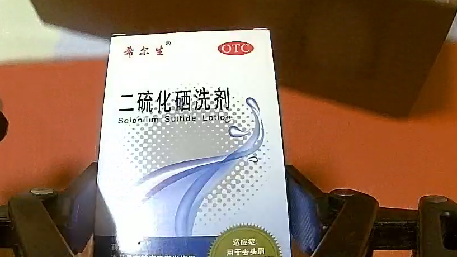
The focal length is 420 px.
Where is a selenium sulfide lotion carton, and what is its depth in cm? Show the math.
Location: (192, 181)
Opposite edges: (98, 164), (283, 164)
Span in the image = 283 - 98 = 185 px
Real span: about 5.6 cm
Depth = focal length * real span / span in the image = 420 * 5.6 / 185 = 12.7 cm
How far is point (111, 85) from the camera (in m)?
0.14
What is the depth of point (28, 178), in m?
0.29
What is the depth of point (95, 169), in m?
0.13
